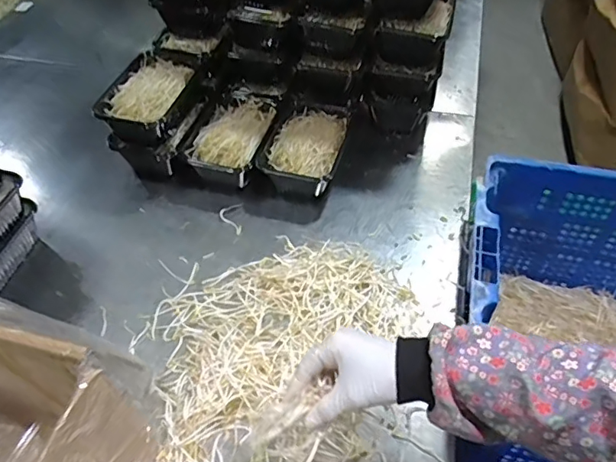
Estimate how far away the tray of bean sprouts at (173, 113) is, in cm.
83.8
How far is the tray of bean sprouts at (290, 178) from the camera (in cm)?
84.5
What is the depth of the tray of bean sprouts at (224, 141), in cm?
86.8
